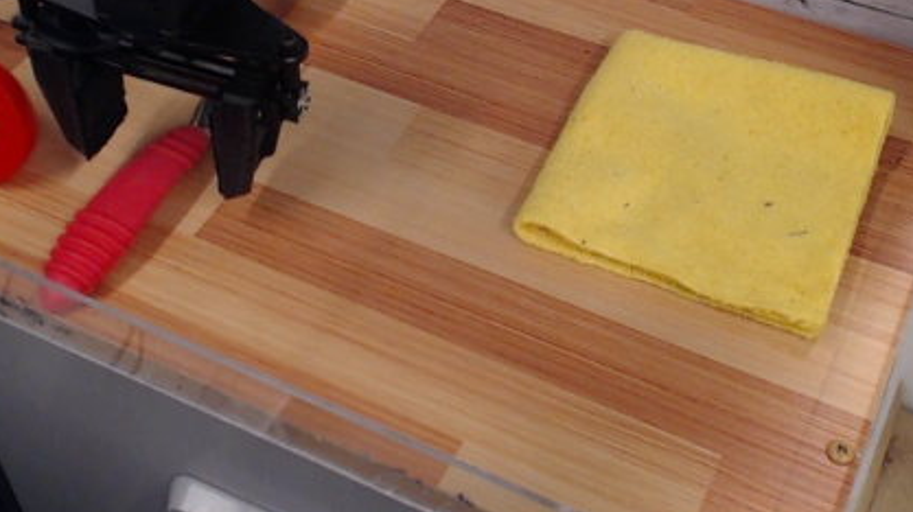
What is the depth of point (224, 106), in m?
0.412
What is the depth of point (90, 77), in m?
0.447
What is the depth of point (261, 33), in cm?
40.9
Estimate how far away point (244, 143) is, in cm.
42.1
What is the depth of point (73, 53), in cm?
42.8
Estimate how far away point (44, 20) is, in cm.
42.7
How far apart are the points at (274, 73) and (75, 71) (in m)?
0.067
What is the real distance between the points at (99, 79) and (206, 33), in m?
0.062
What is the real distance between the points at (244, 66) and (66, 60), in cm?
5.9
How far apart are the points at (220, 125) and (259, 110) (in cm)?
1.4
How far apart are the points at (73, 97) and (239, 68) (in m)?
0.063
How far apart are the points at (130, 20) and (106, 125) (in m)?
0.071
